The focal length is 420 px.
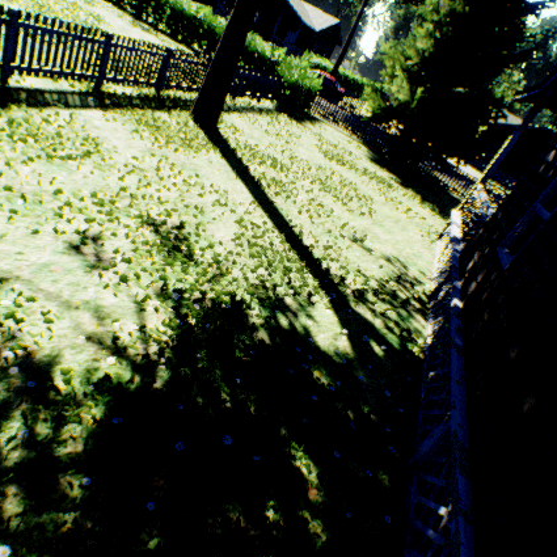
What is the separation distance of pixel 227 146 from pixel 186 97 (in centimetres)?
383

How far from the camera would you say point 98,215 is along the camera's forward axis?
598 centimetres

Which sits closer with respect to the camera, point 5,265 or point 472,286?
point 5,265

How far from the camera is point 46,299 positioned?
14.1 ft

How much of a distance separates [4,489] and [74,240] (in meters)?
3.24

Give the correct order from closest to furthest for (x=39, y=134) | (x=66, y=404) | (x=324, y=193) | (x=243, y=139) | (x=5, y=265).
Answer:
(x=66, y=404)
(x=5, y=265)
(x=39, y=134)
(x=324, y=193)
(x=243, y=139)

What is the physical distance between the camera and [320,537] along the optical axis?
3553mm

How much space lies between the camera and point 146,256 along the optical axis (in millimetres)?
5697

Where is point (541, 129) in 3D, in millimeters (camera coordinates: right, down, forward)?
(26740, -15169, 42649)

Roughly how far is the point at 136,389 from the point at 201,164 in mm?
6684

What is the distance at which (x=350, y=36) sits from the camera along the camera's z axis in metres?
38.1

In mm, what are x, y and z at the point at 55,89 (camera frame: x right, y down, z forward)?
(-4929, -4184, 9233)

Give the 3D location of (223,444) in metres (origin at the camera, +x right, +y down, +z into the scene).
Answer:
(-0.50, 1.52, 3.85)

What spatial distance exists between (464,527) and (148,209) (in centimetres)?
588

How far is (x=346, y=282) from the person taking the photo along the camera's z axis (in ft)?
25.9

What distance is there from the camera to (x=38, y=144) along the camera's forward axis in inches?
271

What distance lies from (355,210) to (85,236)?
836 cm

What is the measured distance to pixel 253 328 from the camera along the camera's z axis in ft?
17.9

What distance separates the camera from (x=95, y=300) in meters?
4.60

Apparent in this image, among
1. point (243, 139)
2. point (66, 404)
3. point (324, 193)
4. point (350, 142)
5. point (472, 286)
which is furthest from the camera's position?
point (350, 142)

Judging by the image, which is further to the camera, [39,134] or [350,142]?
[350,142]

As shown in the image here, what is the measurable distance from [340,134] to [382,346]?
1870cm
